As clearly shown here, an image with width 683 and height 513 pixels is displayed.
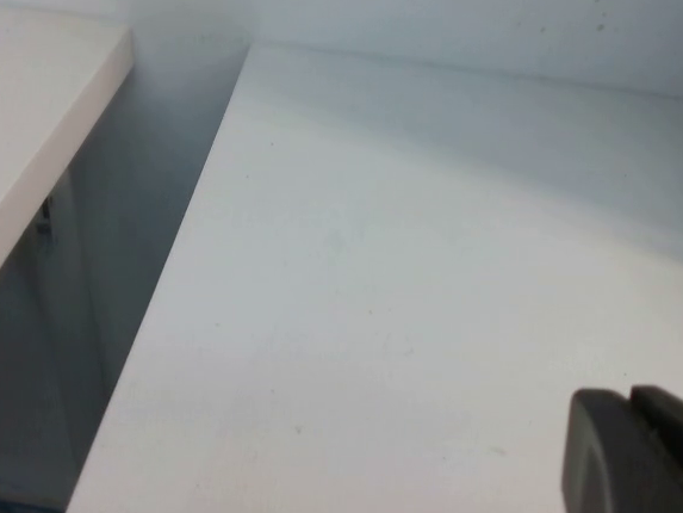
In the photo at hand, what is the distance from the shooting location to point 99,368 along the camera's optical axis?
0.79 meters

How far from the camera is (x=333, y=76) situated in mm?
549

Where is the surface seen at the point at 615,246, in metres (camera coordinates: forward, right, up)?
(0.421, 0.159, 0.006)

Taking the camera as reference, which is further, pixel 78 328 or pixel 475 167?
pixel 78 328

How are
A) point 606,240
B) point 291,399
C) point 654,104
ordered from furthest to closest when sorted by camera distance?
point 654,104, point 606,240, point 291,399

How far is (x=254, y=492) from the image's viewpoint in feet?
0.89

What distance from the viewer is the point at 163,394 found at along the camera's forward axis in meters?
0.30

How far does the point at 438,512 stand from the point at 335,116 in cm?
30.4

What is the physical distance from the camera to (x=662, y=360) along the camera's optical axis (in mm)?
352

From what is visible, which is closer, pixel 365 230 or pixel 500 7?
pixel 365 230

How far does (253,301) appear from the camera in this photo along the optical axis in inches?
13.81

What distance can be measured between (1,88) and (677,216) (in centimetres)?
44.5

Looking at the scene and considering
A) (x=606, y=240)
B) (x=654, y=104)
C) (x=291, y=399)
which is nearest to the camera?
(x=291, y=399)

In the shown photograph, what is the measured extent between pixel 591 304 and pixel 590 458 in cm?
29.5

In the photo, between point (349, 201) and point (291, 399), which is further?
point (349, 201)

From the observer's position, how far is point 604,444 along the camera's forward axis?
0.301 feet

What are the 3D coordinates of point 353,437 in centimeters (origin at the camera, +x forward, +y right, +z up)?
(29.5, 0.5, -7.4)

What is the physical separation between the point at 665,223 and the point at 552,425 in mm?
194

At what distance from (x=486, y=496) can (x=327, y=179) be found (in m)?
0.22

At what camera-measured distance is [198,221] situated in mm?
395

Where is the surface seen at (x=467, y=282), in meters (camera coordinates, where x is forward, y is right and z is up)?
(0.381, 0.067, -0.014)

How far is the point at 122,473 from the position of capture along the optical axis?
271mm

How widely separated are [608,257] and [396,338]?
0.15 meters
